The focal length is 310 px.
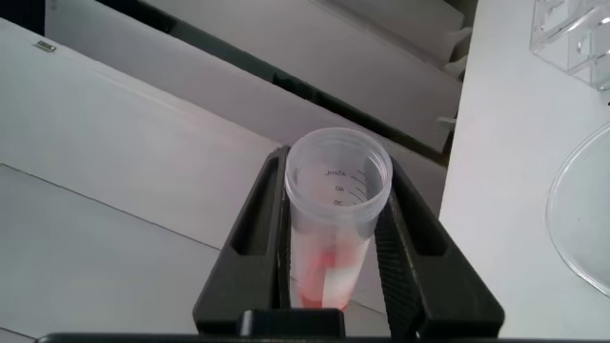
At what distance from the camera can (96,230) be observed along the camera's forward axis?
0.979 meters

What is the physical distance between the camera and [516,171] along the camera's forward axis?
30.0cm

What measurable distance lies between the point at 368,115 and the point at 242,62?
702 millimetres

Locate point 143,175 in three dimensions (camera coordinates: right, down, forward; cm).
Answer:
(-48.3, 1.5, 95.1)

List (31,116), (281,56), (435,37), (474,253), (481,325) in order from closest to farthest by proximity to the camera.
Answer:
(481,325) < (474,253) < (31,116) < (281,56) < (435,37)

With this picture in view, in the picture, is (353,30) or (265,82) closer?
(265,82)

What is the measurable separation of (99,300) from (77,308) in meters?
0.059

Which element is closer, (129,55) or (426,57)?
(129,55)

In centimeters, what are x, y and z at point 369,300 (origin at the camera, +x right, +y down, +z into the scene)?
(24.7, 46.0, 108.9)

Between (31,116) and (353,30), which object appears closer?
(31,116)

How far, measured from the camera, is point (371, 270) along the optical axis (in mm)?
1032

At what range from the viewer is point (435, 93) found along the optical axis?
1.655 meters

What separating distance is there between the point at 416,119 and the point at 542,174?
1442 mm

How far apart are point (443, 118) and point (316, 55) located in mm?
747

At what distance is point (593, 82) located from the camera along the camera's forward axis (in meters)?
0.248

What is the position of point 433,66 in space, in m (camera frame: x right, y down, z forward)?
(0.723, -0.566, 1.661)

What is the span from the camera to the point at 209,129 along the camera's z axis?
883 millimetres

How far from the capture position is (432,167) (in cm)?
118.9

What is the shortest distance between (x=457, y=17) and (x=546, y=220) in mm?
2299

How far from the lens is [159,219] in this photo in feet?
3.326

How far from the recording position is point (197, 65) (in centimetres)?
107.3

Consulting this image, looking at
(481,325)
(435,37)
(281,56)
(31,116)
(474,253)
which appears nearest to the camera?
(481,325)

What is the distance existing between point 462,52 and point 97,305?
224.0 cm
